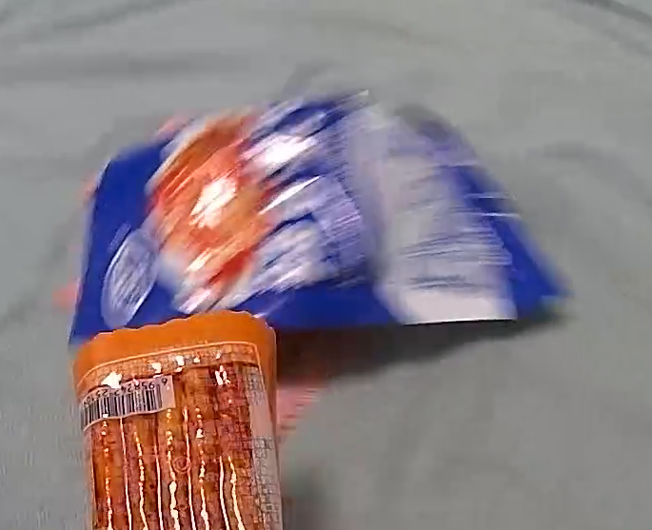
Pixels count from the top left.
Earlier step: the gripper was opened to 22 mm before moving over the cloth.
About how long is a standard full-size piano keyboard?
About 1.2 metres
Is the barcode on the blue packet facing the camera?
The barcode that can be seen is on the orange packet, not the blue one.
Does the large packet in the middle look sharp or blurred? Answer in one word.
Blurred
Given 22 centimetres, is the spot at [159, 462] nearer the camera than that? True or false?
True
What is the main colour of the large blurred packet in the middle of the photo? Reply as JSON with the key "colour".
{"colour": "blue"}
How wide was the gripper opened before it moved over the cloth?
The gripper was opened to 22 mm.
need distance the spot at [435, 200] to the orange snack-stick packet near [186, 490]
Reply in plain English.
14.6 centimetres or so.
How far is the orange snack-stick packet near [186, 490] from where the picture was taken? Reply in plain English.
I'd say 9.7 centimetres.
